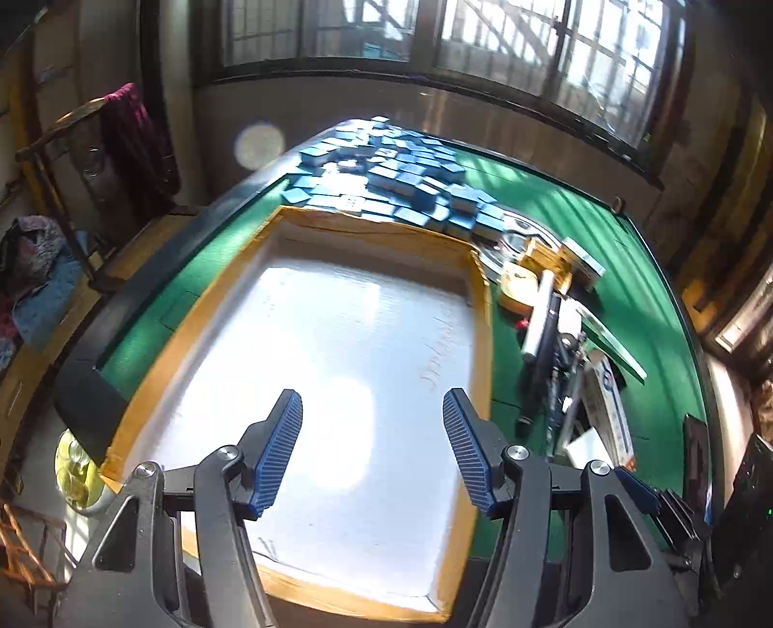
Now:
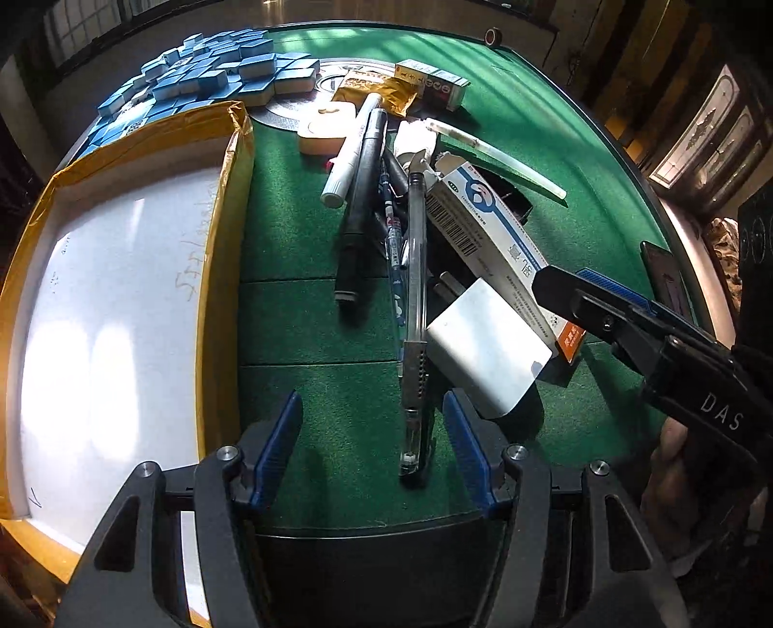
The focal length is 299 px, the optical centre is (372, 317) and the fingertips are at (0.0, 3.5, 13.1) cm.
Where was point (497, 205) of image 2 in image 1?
[612, 387]
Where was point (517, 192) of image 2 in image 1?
[619, 373]
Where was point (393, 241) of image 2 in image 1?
[555, 394]
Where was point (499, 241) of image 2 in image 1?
[609, 409]
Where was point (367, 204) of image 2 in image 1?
[545, 366]
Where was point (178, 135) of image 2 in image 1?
[416, 246]
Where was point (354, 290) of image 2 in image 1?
[530, 418]
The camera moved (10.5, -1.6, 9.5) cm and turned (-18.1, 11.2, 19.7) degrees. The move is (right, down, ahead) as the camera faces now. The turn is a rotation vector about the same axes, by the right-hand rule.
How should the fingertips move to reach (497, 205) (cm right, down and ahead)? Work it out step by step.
Same point in image 1: (612, 387)
Lens distortion: too large to triangulate
Depth by eye ≈ 14.0 cm
Right of the camera ≈ 6.6 cm
Down from the camera ≈ -6.0 cm
From the fingertips = (right, down, depth) − fingertips = (6.6, -6.0, 14.0) − (0.0, 3.5, 13.1) = (6.6, -9.5, 0.9) cm
Would the fingertips close on that exact spot? no
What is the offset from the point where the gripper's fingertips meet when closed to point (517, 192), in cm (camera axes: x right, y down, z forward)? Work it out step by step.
Same point in image 1: (619, 373)
Lens distortion: too large to triangulate
Depth by eye ≈ 17.5 cm
Right of the camera ≈ 10.0 cm
Down from the camera ≈ -8.6 cm
From the fingertips = (right, down, depth) − fingertips = (10.0, -8.6, 17.5) − (0.0, 3.5, 13.1) = (10.0, -12.1, 4.4) cm
Would the fingertips close on that exact spot? no
